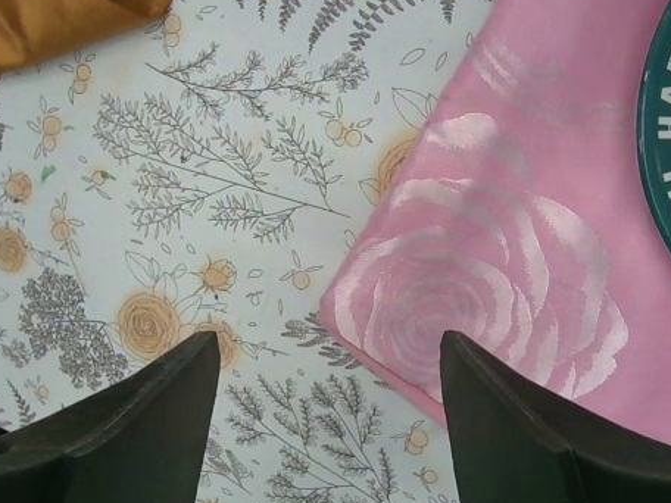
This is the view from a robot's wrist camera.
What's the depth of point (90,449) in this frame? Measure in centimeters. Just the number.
7.3
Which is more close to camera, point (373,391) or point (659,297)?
point (659,297)
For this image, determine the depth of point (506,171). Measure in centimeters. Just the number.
25.1
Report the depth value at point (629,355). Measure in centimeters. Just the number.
24.7
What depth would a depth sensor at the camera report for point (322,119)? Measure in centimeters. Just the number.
28.6
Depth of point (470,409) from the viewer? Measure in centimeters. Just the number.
11.5
